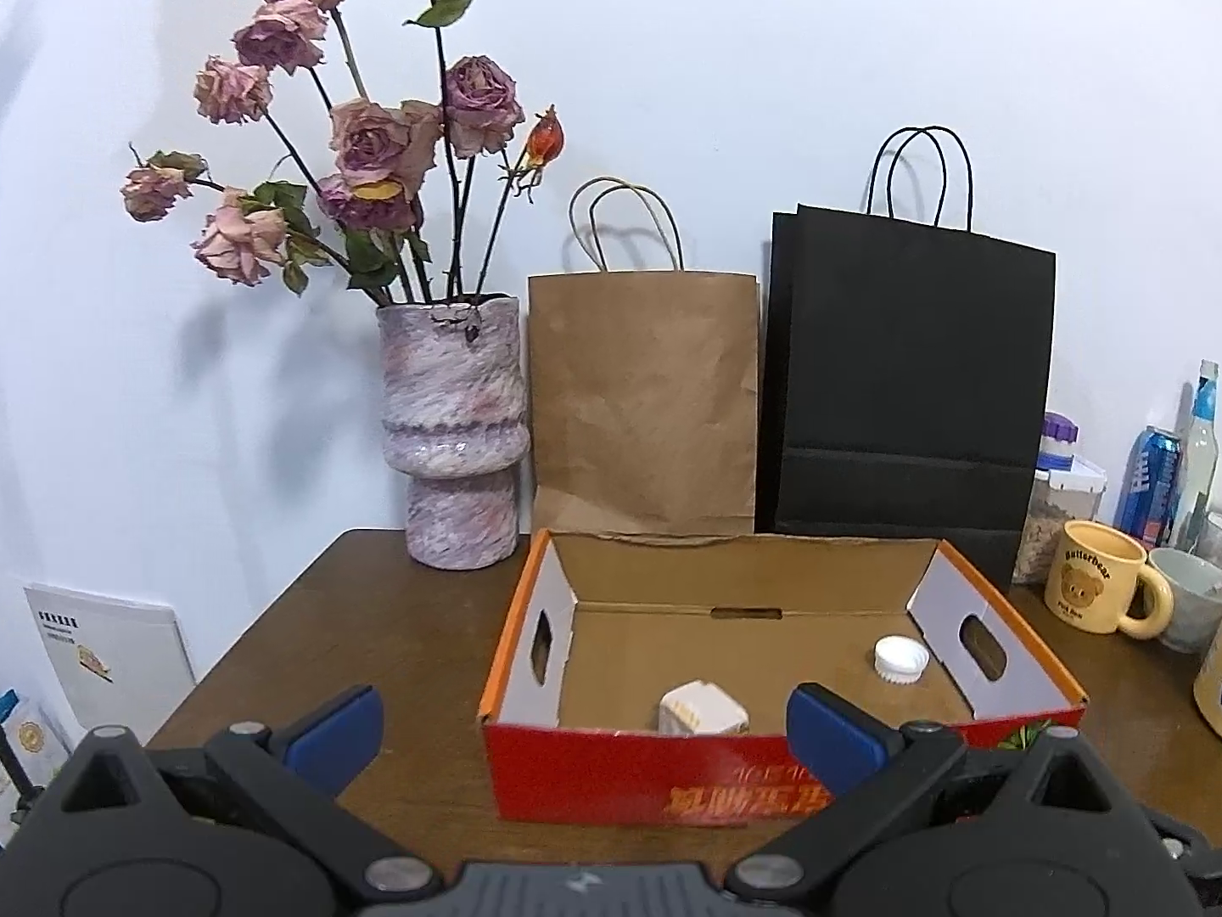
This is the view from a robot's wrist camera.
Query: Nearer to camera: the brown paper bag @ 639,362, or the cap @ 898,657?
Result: the cap
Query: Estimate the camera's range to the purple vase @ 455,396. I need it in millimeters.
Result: 502 mm
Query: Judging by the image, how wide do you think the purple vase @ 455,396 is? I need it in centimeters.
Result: 12.5 cm
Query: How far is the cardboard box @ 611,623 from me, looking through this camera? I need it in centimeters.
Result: 49.1 cm
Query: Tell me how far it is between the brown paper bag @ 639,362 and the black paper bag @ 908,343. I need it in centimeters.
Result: 23.4 cm
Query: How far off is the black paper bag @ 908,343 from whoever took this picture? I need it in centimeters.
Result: 45.9 cm
